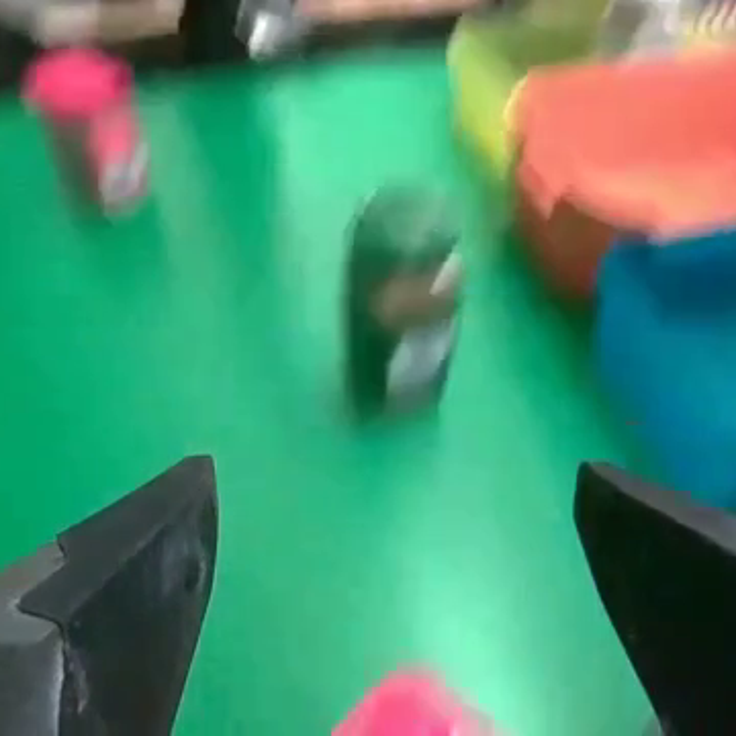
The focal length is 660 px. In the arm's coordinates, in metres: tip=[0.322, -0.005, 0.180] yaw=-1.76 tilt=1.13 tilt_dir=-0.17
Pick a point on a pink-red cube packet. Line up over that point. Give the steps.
Pink-red cube packet: at (409, 706)
Spot straight below the gripper: (394, 695)
Gap right in the picture: about 0.004 m
Gap up in the picture: about -0.002 m
Picture right, in the arm's axes = (cos(yaw), sin(yaw)) = (cos(-1.76), sin(-1.76)) = (-0.188, -0.982)
Picture up, in the arm's axes = (-sin(yaw), cos(yaw)) = (0.982, -0.188)
Move = gap right * picture right + gap up * picture up = 0.004 * (-0.188, -0.982) + (-0.002) * (0.982, -0.188) = (-0.003, -0.004) m
Target = tip + move = (0.322, -0.005) + (-0.003, -0.004) = (0.319, -0.009) m
Length of the move = sqrt((-0.003)^2 + (-0.004)^2) = 0.005 m
Lined up to begin with (within 0.02 m)? 0.005 < 0.02, so yes
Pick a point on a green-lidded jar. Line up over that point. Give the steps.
Green-lidded jar: at (405, 268)
Spot straight below the gripper: (394, 695)
Gap right in the picture: about 0.012 m
Gap up in the picture: about 0.157 m
Picture right, in the arm's axes = (cos(yaw), sin(yaw)) = (cos(-1.76), sin(-1.76)) = (-0.188, -0.982)
Picture up, in the arm's axes = (-sin(yaw), cos(yaw)) = (0.982, -0.188)
Move = gap right * picture right + gap up * picture up = 0.012 * (-0.188, -0.982) + 0.157 * (0.982, -0.188) = (0.152, -0.041) m
Target = tip + move = (0.322, -0.005) + (0.152, -0.041) = (0.474, -0.046) m
Length of the move = sqrt(0.152^2 + (-0.041)^2) = 0.157 m
Lined up to begin with (within 0.02 m)? 0.157 >= 0.02, so no
